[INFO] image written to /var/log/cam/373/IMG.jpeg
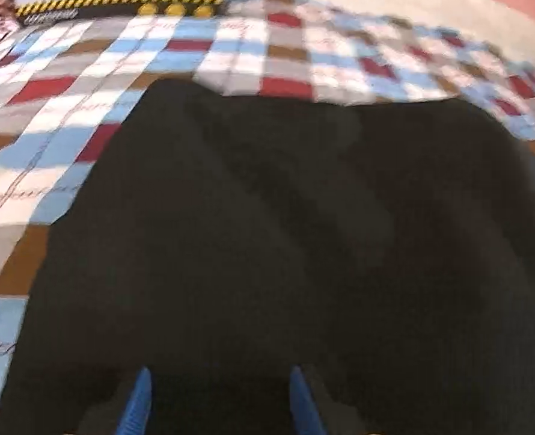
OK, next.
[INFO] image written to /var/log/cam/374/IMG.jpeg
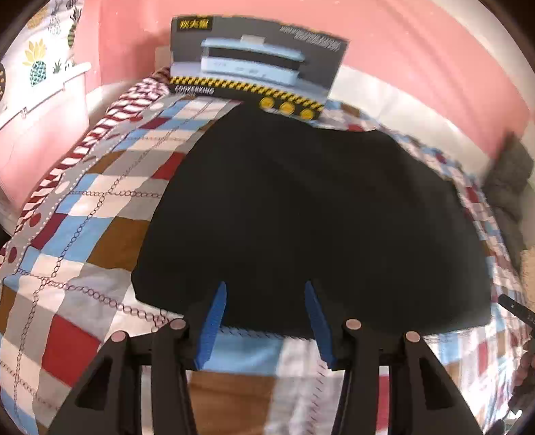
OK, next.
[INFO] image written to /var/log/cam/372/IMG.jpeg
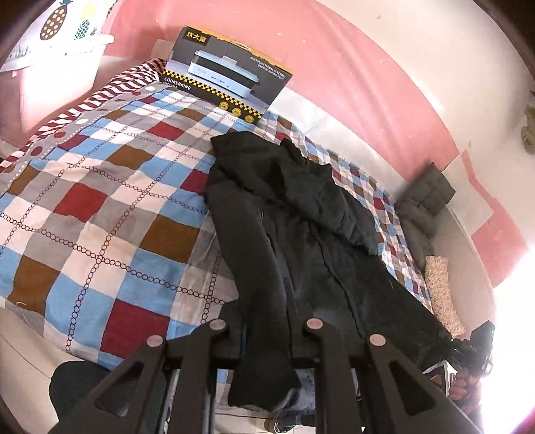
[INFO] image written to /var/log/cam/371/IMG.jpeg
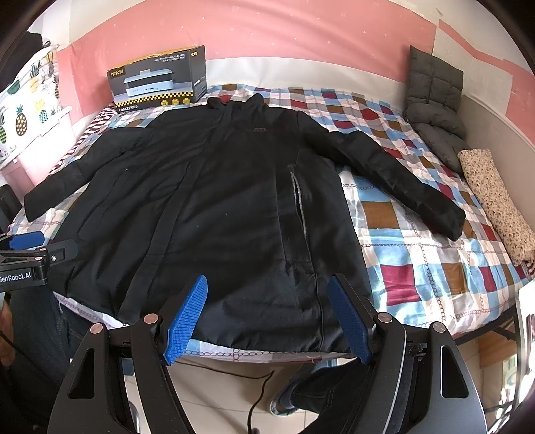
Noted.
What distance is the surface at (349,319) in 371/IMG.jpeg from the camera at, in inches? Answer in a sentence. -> The depth at the surface at (349,319) in 371/IMG.jpeg is 3.1 inches.
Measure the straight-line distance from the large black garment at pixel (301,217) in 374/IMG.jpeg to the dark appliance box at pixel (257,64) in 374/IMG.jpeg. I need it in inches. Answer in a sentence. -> The direct distance between the large black garment at pixel (301,217) in 374/IMG.jpeg and the dark appliance box at pixel (257,64) in 374/IMG.jpeg works out to 17.0 inches.
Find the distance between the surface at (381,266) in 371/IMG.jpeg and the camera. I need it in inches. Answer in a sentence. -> The surface at (381,266) in 371/IMG.jpeg appears at a camera distance of 10.7 inches.
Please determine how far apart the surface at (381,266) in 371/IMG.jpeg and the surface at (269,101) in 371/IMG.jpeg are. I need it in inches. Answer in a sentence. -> The real-world distance between the surface at (381,266) in 371/IMG.jpeg and the surface at (269,101) in 371/IMG.jpeg is approximately 28.2 inches.
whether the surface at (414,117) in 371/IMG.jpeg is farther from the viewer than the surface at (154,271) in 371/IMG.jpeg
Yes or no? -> Yes.
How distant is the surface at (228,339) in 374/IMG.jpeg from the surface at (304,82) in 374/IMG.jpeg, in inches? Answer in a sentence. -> The real-world distance between the surface at (304,82) in 374/IMG.jpeg and the surface at (228,339) in 374/IMG.jpeg is approximately 20.4 inches.
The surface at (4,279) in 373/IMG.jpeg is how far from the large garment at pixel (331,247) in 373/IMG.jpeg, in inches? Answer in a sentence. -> A straight line from the large garment at pixel (331,247) in 373/IMG.jpeg to the surface at (4,279) in 373/IMG.jpeg would be 8.1 inches long.
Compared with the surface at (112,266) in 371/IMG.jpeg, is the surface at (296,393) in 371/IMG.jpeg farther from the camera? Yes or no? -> Yes.
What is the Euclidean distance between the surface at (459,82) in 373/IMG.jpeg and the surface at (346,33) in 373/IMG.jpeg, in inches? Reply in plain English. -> Straight-line distance, the surface at (459,82) in 373/IMG.jpeg to the surface at (346,33) in 373/IMG.jpeg: 9.7 inches.
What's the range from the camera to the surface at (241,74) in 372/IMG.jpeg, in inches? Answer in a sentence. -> Relative to the camera, the surface at (241,74) in 372/IMG.jpeg sits at a depth of 22.4 inches.
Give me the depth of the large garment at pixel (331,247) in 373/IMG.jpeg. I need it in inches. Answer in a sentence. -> Looking through the camera, the large garment at pixel (331,247) in 373/IMG.jpeg is about 6.8 inches away.
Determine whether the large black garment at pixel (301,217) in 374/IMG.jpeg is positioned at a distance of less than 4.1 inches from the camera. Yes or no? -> No.
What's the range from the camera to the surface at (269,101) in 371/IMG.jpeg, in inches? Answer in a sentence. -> Measured from the camera, the surface at (269,101) in 371/IMG.jpeg is 27.8 inches away.
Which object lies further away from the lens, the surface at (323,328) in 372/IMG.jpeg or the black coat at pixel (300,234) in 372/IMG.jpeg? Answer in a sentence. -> Between the surface at (323,328) in 372/IMG.jpeg and the black coat at pixel (300,234) in 372/IMG.jpeg, the more distant from the lens is the black coat at pixel (300,234) in 372/IMG.jpeg.
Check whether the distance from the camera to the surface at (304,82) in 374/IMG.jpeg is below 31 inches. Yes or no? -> Yes.
